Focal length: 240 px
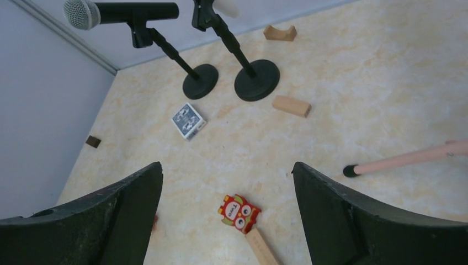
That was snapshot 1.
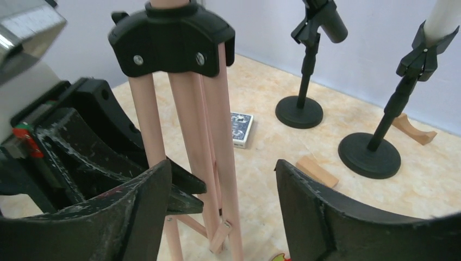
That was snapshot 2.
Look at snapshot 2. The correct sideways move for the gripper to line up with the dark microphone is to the right.
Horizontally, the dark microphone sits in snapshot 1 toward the left.
